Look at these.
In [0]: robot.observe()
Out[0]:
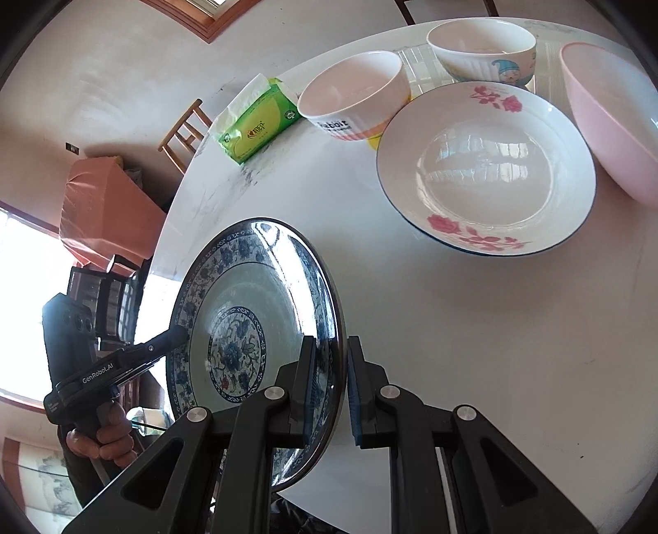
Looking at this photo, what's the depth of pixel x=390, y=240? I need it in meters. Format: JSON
{"estimate_m": 0.188}

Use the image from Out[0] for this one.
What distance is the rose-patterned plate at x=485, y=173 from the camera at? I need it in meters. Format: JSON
{"estimate_m": 0.155}

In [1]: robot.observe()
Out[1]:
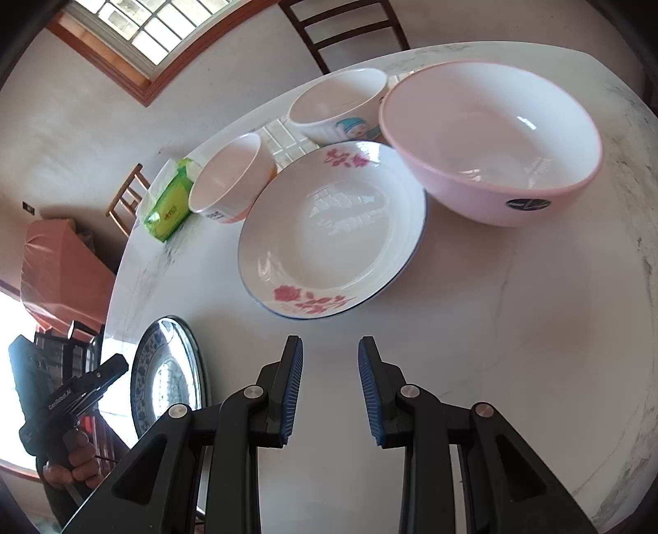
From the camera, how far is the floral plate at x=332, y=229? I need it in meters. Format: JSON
{"estimate_m": 0.223}

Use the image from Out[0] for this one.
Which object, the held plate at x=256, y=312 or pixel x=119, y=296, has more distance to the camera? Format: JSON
{"estimate": "pixel x=119, y=296"}

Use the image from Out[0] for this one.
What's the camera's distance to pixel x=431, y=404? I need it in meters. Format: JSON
{"estimate_m": 0.139}

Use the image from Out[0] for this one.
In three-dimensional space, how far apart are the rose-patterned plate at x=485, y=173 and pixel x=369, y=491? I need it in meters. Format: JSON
{"estimate_m": 0.258}

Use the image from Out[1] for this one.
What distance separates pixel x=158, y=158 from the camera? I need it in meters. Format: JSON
{"estimate_m": 1.063}

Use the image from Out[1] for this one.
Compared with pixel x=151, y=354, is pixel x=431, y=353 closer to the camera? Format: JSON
{"estimate": true}

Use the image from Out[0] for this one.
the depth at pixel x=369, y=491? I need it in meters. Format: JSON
{"estimate_m": 0.138}

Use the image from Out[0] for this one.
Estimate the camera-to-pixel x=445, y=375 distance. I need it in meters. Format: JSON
{"estimate_m": 0.140}

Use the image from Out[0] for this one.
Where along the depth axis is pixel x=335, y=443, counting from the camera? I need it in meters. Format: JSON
{"estimate_m": 0.165}

